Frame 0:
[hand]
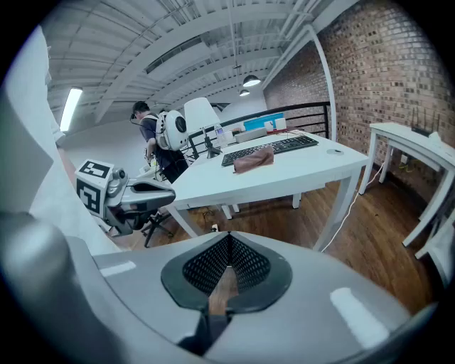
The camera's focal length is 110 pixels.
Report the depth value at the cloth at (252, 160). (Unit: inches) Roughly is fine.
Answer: Around 14 inches
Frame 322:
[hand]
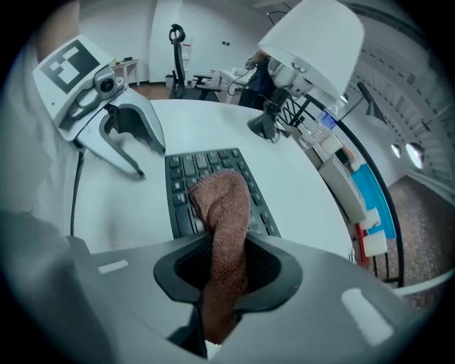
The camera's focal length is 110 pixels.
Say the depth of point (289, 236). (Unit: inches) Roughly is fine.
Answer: Around 6 inches
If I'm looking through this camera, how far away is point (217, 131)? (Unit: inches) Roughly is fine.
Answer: Around 10 inches
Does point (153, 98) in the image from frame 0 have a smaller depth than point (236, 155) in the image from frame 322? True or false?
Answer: False
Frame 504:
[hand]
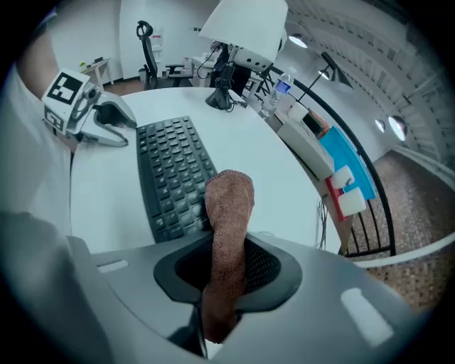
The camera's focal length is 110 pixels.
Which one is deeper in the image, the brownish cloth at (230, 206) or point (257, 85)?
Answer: Point (257, 85)
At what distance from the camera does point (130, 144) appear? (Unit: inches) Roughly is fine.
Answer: Around 7 inches
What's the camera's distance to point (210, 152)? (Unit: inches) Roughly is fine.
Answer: Around 9 inches
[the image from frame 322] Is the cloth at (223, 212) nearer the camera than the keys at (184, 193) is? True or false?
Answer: True
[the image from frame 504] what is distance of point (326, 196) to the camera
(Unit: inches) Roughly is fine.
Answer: Around 12 inches
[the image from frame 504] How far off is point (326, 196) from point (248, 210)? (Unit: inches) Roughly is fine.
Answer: Around 15 inches
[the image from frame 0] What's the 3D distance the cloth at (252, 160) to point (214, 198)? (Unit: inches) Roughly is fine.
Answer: Around 7 inches
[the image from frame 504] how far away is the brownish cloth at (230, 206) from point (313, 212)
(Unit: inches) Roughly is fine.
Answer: Around 11 inches
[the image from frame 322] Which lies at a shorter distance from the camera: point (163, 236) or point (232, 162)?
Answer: Point (163, 236)
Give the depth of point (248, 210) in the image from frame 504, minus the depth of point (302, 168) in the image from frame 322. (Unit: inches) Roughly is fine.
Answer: -7 inches
